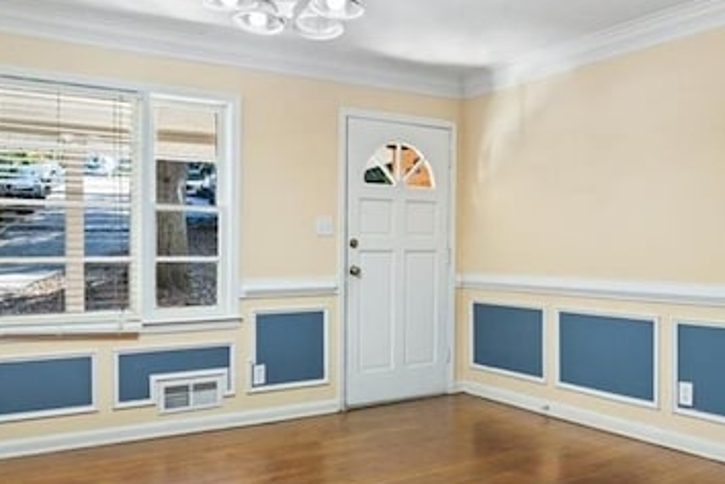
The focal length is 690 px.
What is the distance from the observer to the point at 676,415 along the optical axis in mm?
3923

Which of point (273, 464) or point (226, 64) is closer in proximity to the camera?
point (273, 464)

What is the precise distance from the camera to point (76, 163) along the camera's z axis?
13.3ft

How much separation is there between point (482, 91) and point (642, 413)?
2.57 meters

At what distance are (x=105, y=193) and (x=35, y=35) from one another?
0.95m

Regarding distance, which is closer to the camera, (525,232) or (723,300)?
(723,300)

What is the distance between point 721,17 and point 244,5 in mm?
2612

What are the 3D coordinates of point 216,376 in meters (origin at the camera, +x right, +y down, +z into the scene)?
(-0.93, 0.85, 4.38)

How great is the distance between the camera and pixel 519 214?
16.2 ft

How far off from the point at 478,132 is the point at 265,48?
1.78m

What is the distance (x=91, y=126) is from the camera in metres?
4.08

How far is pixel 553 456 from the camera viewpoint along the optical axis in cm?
378

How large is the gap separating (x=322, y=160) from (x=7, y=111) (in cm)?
196

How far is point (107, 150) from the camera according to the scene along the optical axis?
4130 mm

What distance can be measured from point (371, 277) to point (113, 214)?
184 centimetres

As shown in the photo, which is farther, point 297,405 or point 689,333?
point 297,405

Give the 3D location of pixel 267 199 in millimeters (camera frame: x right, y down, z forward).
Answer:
(-636, -280, 4601)

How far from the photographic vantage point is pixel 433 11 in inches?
153

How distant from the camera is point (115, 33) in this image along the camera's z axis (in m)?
4.06

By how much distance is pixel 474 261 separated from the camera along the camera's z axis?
534cm

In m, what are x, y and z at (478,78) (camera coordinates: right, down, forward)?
(0.88, -1.25, 5.26)
